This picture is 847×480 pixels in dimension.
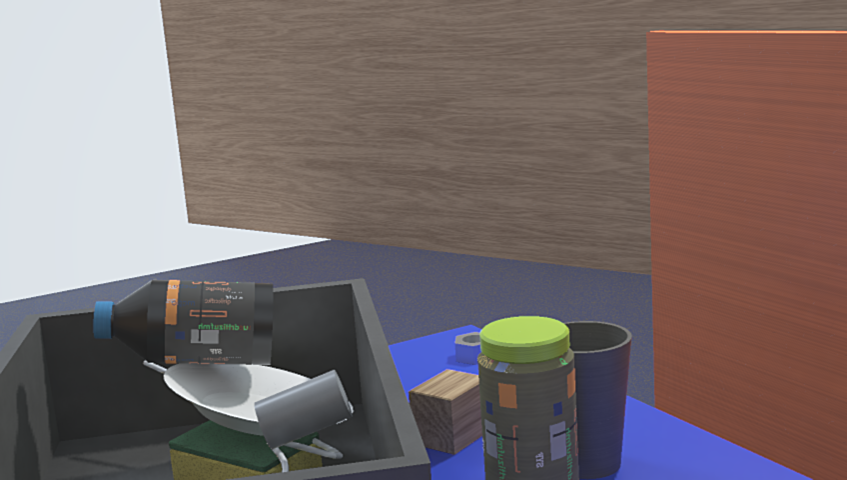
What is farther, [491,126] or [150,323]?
[491,126]

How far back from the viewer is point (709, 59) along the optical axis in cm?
118.6

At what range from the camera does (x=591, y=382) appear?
78.8 cm

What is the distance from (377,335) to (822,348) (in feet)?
1.806

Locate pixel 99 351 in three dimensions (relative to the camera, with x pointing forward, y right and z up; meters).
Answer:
(0.942, -0.288, -0.099)

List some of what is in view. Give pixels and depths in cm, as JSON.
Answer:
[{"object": "sponge", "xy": [234, 454], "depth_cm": 80.5}, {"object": "cylinder", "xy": [303, 409], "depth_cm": 73.8}]

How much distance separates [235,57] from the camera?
582.9cm

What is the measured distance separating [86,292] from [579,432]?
4542 mm

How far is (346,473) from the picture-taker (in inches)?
23.05

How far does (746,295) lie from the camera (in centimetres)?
120.1

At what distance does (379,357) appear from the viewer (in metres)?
0.765

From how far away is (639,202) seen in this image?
4.564m

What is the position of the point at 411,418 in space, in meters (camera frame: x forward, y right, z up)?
(0.653, -0.008, -0.110)

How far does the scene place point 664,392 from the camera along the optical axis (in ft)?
4.458

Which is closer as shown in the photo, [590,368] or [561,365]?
[561,365]

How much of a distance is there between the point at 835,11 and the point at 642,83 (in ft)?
2.686

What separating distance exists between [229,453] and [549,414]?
25.0 centimetres

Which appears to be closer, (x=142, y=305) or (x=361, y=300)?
(x=142, y=305)
